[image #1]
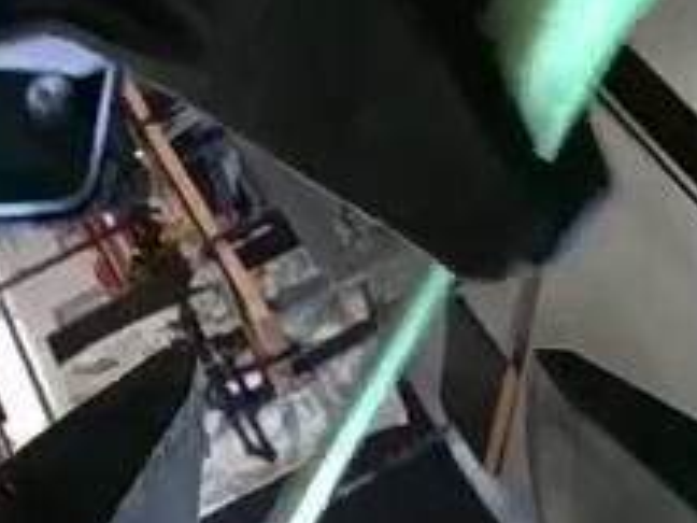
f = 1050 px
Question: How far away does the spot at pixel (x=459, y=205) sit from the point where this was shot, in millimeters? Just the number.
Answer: 92

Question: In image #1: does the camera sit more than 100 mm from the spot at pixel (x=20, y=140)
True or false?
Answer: True.

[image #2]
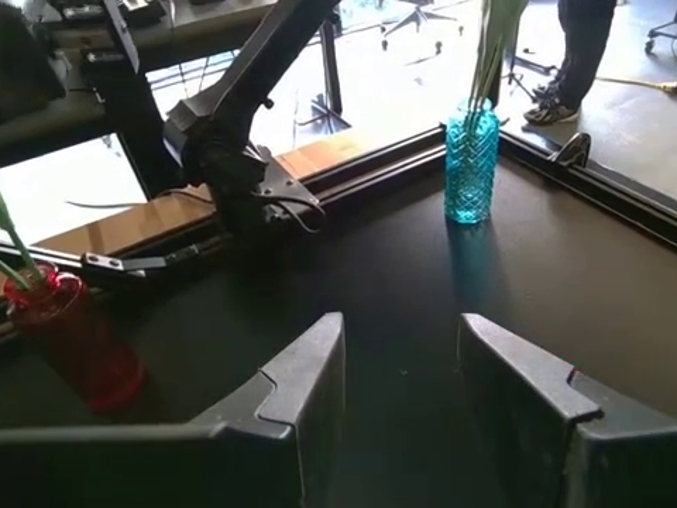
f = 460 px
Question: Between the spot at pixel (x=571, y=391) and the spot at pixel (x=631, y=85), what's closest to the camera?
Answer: spot at pixel (x=571, y=391)

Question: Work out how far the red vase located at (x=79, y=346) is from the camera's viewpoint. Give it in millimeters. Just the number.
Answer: 353

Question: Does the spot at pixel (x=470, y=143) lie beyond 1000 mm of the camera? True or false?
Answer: False.

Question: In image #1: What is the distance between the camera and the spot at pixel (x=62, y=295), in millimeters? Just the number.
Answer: 4573

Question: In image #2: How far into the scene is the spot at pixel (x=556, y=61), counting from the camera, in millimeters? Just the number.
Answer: 2907

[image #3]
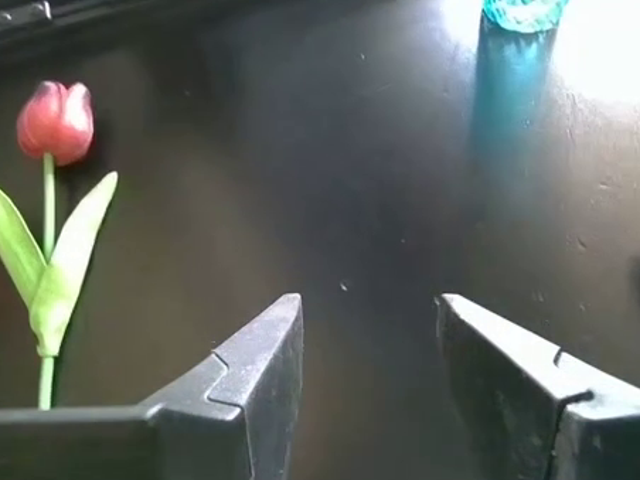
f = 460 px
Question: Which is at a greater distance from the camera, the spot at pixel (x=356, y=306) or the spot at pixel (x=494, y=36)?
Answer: spot at pixel (x=494, y=36)

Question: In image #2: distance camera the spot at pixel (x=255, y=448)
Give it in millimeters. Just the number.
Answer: 42

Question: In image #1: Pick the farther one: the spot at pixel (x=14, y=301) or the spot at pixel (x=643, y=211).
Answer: spot at pixel (x=14, y=301)

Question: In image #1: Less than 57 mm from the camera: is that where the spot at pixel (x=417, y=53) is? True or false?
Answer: False.

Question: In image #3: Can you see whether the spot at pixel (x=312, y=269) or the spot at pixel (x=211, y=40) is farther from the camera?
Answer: spot at pixel (x=211, y=40)

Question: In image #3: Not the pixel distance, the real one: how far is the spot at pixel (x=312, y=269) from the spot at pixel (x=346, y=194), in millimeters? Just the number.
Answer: 46

